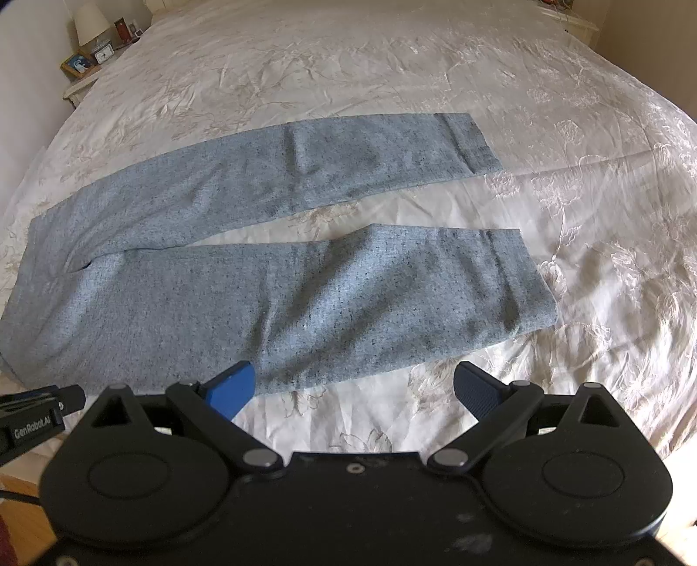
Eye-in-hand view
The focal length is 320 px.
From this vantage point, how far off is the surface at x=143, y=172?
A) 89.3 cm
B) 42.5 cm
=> B
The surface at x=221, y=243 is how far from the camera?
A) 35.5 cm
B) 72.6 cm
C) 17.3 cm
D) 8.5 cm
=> A
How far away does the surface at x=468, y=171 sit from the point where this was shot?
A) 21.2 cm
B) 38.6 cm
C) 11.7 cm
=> B
